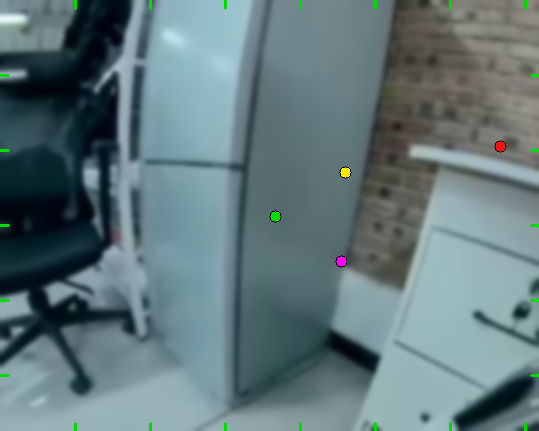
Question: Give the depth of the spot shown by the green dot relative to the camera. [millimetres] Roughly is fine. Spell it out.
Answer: six hundred seventy-nine millimetres

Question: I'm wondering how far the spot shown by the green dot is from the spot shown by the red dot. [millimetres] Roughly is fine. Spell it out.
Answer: six hundred seventy-eight millimetres

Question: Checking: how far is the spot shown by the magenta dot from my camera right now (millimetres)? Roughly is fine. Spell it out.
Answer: nine hundred seventy-three millimetres

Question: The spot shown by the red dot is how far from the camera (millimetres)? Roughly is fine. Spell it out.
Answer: six hundred sixty-five millimetres

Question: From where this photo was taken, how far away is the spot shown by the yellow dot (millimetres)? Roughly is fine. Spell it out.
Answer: eight hundred fifty-seven millimetres

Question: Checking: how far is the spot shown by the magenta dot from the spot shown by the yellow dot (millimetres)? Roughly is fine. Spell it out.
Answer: three hundred twenty-three millimetres

